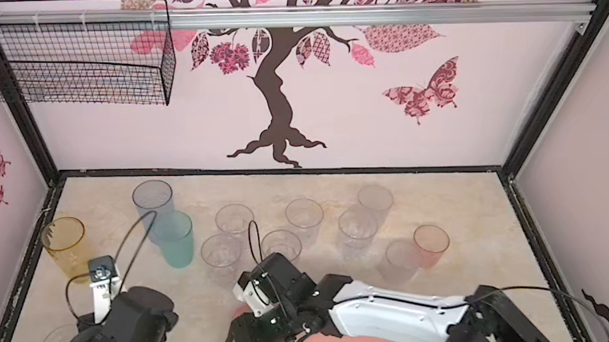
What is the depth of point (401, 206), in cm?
116.5
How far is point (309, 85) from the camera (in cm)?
110.3
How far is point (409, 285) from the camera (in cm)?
101.8
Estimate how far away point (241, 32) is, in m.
0.99
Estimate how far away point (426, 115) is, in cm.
116.5
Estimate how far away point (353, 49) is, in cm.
103.2
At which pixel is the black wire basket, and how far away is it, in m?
(133, 63), 0.815 m
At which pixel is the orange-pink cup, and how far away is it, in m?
(431, 241), 1.006 m
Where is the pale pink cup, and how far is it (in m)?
(402, 255), 0.988 m
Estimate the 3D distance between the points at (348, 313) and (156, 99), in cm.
52.9
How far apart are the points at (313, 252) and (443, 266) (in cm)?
27.8
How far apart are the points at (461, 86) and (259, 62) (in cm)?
47.5
